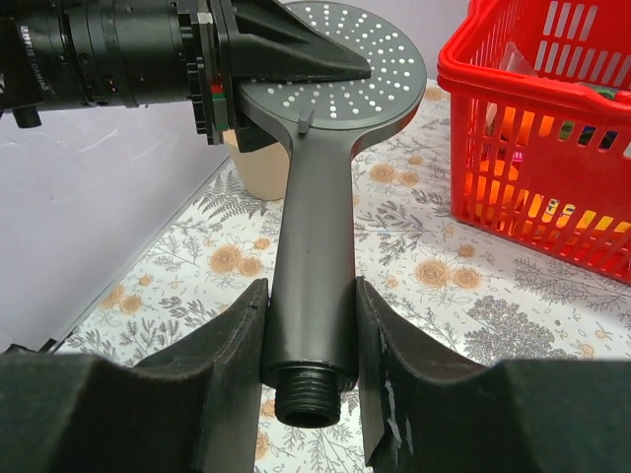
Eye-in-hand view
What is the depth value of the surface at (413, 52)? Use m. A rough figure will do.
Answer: about 0.23 m
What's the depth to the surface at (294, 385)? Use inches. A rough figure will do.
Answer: about 5 in
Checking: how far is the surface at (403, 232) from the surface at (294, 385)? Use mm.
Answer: about 431 mm
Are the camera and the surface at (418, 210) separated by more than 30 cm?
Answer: yes
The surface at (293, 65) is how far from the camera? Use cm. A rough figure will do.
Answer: about 20 cm
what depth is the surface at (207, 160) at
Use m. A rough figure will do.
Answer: about 0.68 m
